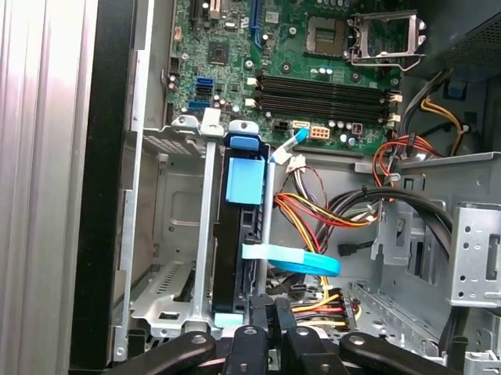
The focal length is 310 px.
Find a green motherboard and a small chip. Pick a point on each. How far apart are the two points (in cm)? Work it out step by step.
Green motherboard: at (230, 43), depth ≈ 31.9 cm
Small chip: at (272, 17), depth ≈ 32.2 cm
Gap across the image ≈ 5.2 cm
Depth gap = 32.2 - 31.9 = 0.3 cm
Total distance = √(gap across the image² + depth gap²) = √(5.2² + 0.3²) = 5.2 cm
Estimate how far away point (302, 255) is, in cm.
17.1
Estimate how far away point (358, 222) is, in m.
0.28
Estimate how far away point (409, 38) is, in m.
0.31
